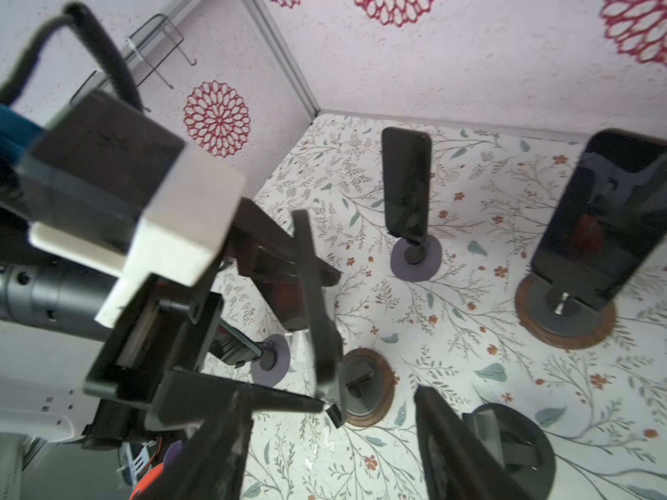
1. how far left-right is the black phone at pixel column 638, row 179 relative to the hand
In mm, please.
Right: 225 mm.
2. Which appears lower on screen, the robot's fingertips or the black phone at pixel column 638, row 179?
The robot's fingertips.
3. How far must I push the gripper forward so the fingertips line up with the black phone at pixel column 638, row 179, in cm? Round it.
Approx. 14 cm.
